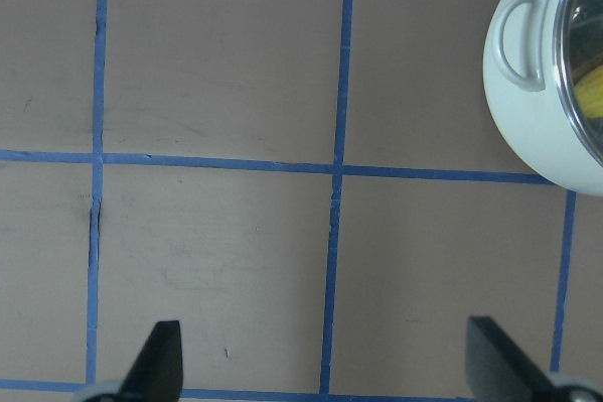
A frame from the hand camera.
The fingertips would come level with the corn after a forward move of 26.5 centimetres.
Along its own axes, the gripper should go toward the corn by 26.0 centimetres right and 9.4 centimetres up.
